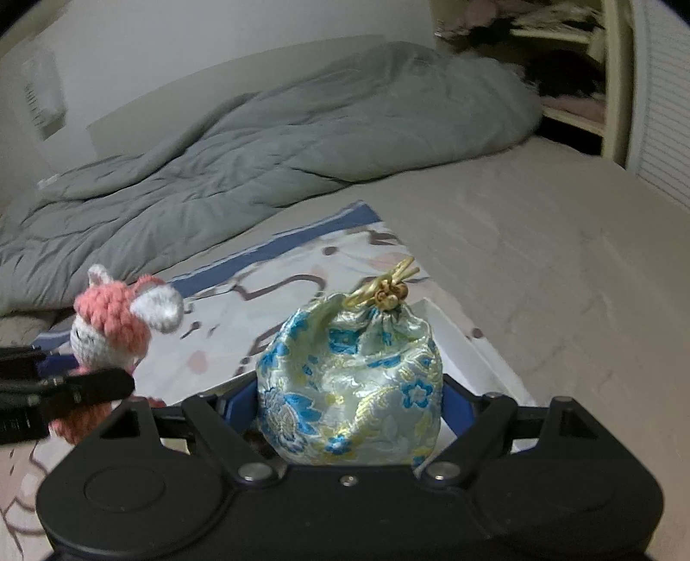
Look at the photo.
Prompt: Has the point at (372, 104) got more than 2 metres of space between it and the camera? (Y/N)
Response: N

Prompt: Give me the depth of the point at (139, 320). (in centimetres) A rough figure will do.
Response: 14

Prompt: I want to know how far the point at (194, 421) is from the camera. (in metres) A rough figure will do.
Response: 0.07

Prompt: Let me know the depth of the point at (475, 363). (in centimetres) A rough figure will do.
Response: 28

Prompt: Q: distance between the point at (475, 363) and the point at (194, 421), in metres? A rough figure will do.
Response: 0.26

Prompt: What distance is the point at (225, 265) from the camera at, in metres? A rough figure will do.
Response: 0.56

